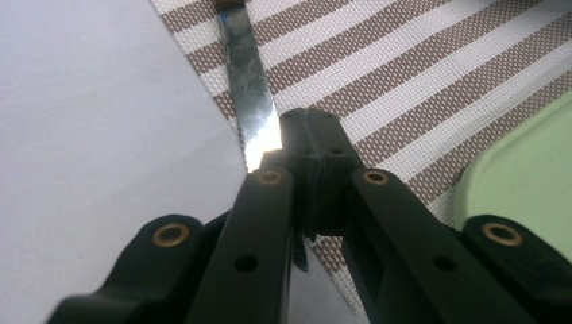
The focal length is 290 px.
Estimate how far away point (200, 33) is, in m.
0.124
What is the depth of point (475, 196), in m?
0.107
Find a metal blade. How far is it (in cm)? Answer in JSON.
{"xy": [256, 116], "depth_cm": 11.4}
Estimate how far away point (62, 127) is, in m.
0.108
